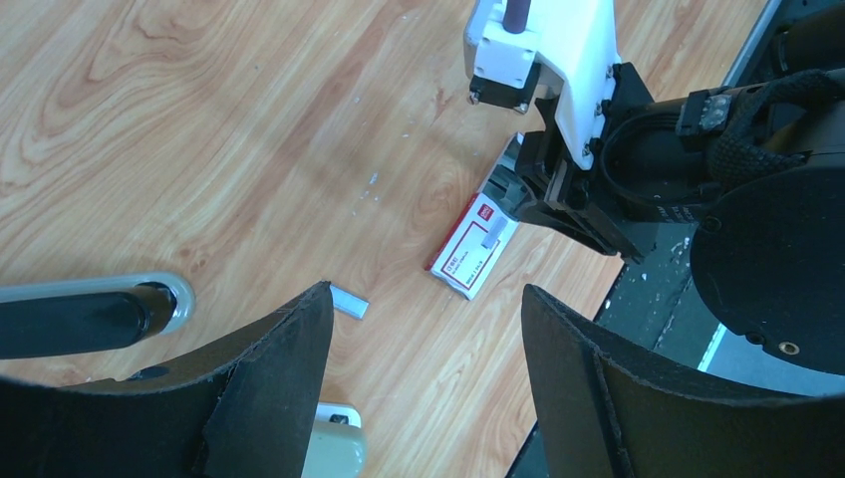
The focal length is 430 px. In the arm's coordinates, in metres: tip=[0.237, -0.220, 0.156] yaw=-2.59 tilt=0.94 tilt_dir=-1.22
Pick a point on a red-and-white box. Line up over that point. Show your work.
Red-and-white box: pixel (477, 244)
Going straight down, the gripper lands at: (365, 272)
Offset right in the picture ≈ 0.077 m
Offset up in the picture ≈ 0.021 m
Picture right, in the arm's axes = (cos(yaw), sin(yaw)) = (cos(-2.59), sin(-2.59)) = (-0.852, -0.524)
Picture up, in the arm's axes = (-sin(yaw), cos(yaw)) = (0.524, -0.852)
Move = offset right × picture right + offset up × picture up = 0.077 × (-0.852, -0.524) + 0.021 × (0.524, -0.852) = (-0.055, -0.058) m
Target = tip + move = (0.237, -0.220) + (-0.055, -0.058) = (0.182, -0.278) m
Length of the move = √((-0.055)² + (-0.058)²) = 0.080 m
Lined up before moving (within 0.02 m)? 0.080 ≥ 0.02, so no
